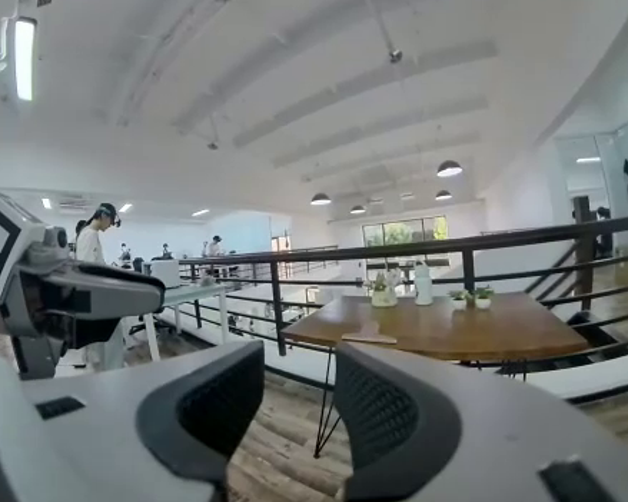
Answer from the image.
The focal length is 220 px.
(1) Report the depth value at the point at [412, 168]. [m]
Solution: I'd estimate 5.795 m.
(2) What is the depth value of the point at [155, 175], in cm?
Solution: Roughly 345.9 cm from the viewpoint.
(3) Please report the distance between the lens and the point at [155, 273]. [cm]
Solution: It's roughly 173.2 cm from the lens.
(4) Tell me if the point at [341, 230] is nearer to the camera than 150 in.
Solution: no
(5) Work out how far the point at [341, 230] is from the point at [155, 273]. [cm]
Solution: Looks like 592.3 cm.
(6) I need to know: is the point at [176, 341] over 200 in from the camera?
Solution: no
